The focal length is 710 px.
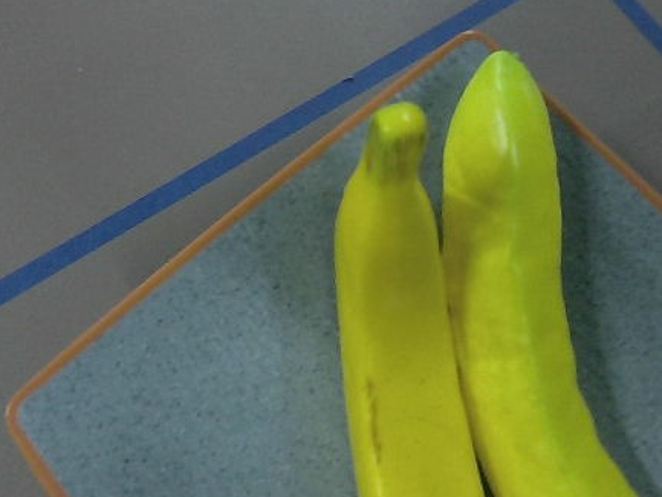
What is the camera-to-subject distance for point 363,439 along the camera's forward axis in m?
0.240

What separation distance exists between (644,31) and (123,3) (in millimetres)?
263

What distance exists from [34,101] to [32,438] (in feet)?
0.506

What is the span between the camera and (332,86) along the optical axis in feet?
1.119

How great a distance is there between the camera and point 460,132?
0.272 m

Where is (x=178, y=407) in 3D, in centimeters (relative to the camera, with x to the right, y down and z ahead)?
(-5.8, 6.0, 27.0)

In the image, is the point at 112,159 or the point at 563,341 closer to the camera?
the point at 563,341

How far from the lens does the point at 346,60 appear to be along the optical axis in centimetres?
34.5

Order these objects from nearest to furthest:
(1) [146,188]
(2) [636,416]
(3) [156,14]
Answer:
(2) [636,416]
(1) [146,188]
(3) [156,14]

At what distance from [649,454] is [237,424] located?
15.7 cm

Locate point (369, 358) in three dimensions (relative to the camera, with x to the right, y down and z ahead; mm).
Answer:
(13, 38, 244)

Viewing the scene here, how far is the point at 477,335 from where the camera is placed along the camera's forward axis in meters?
0.251

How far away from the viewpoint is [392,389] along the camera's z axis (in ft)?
0.791

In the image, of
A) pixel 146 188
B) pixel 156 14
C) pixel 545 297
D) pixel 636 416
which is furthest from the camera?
pixel 156 14

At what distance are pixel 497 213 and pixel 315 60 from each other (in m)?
0.137

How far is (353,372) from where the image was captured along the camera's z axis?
0.246m

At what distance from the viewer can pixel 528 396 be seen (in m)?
0.243

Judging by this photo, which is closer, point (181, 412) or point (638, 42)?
point (181, 412)

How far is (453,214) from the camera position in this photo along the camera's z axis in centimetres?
26.4

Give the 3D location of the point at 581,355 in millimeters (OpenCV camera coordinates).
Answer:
(99, 42, 283)

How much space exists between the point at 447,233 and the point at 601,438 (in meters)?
0.098

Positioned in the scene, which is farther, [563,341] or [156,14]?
[156,14]

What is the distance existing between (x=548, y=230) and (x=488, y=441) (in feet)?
0.257
